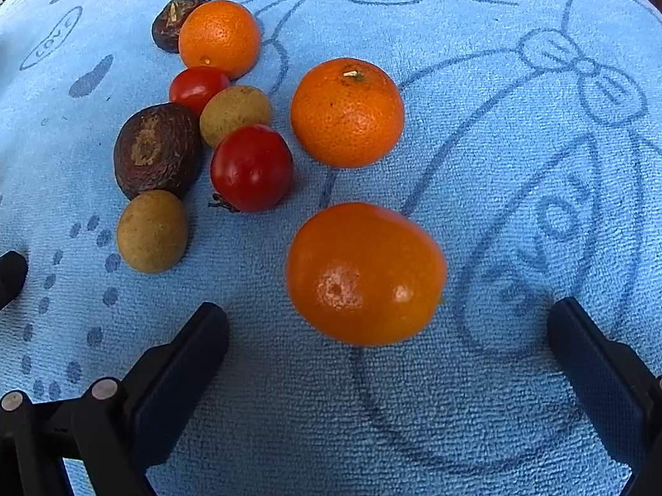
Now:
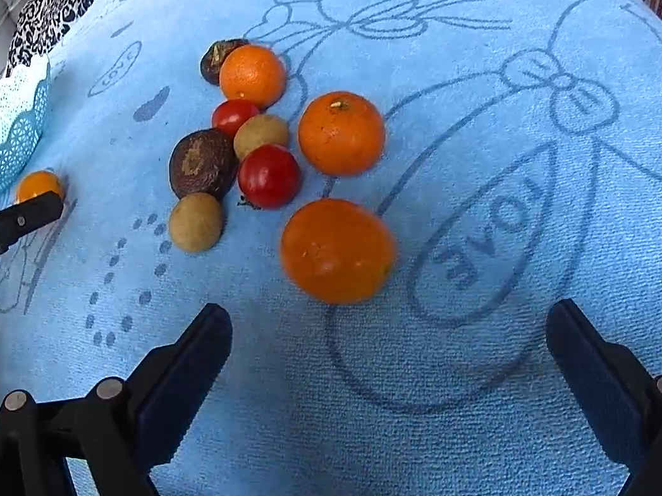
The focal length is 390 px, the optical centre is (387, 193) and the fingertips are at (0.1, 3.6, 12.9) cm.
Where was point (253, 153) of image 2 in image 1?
[231, 135]
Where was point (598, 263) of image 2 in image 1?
[655, 274]
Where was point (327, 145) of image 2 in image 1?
[338, 127]
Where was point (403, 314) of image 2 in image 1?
[453, 350]
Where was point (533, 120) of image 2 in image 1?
[564, 107]
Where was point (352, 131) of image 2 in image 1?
[371, 109]
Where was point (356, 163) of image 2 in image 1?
[372, 151]
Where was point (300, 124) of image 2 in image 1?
[293, 99]
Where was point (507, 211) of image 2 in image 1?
[555, 216]
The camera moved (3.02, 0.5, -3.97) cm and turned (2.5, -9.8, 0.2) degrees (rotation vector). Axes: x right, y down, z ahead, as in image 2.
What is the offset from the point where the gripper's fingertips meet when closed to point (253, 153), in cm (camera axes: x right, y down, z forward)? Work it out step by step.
In image 1: (231, 135)
Lens distortion: small
Corrected for the turn = (231, 135) rotated by (-2.5, 9.8, -0.2) degrees = (305, 155)
Shift in x = 305 − 253 = 52 px
Pixels from centre = 305 − 387 = -82 px
Depth = (focal length × move right − pixels from centre × move ahead) ÷ shift = (390 × 3.02 − (-82) × (-3.97)) ÷ 52 = (1177.8 − 325.54) ÷ 52 = 852.26 ÷ 52 = 16.4 cm
Right of the camera ≈ -5.9 cm
Down from the camera ≈ -1.8 cm
Offset = (right, down, depth) − fingertips = (-5.9, -1.8, 16.4) − (0.1, 3.6, 12.9) = (-6.0, -5.4, 3.5) cm
Between the fingers? no
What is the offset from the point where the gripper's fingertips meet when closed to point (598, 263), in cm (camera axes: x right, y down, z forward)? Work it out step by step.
In image 1: (655, 274)
Lens distortion: too large to triangulate
Depth ≈ 12.9 cm
Right of the camera ≈ 7.9 cm
Down from the camera ≈ 2.6 cm
Offset = (right, down, depth) − fingertips = (7.9, 2.6, 12.9) − (0.1, 3.6, 12.9) = (7.8, -1.0, 0.0) cm
Between the fingers? no
